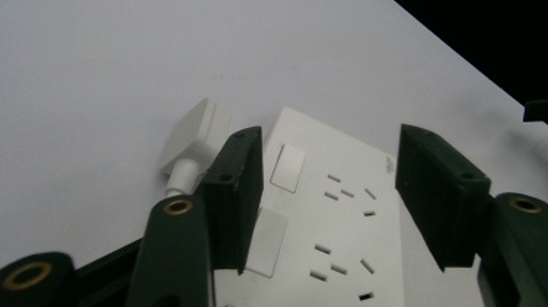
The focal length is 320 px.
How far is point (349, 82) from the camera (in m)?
0.303
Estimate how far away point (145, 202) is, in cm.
15.0
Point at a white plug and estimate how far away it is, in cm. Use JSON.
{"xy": [197, 140], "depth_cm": 14.5}
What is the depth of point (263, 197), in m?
0.149
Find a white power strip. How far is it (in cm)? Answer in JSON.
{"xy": [325, 259], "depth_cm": 14.0}
